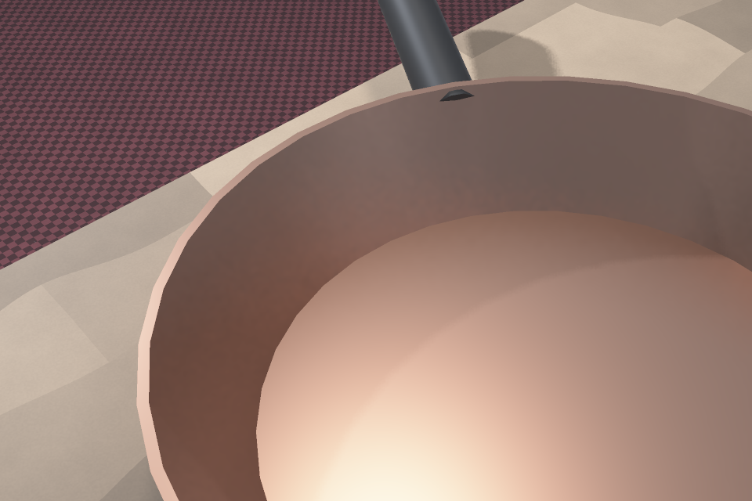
How far is it from the surface at 237,162 over to the surface at 142,304? Use a full sentence.
Answer: The actual distance between the surface at 237,162 and the surface at 142,304 is close to 83 mm.
depth from camera for the surface at 124,387
Use a full sentence.
Answer: From the viewpoint of this photo, the surface at 124,387 is 302 mm away.
In this picture, how far from the camera is the surface at 281,459? Use a full sentence.
Answer: The surface at 281,459 lies at roughly 276 mm from the camera.
